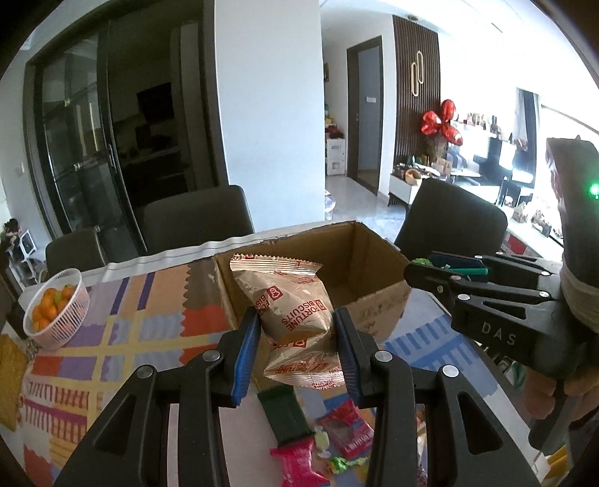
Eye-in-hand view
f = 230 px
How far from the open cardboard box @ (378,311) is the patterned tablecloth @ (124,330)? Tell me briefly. Somewhere around 48.5 cm.
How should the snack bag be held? Gently, without crushing it.
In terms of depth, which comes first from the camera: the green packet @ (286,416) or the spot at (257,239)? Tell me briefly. The green packet @ (286,416) sits closer.
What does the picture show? A gripper holds a snack bag over a table with a cardboard box, small packets and a basket of orange fruit, while a hand holds another black device at the right.
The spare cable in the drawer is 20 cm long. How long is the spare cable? The spare cable is 20 cm long.
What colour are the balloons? The balloons are red.
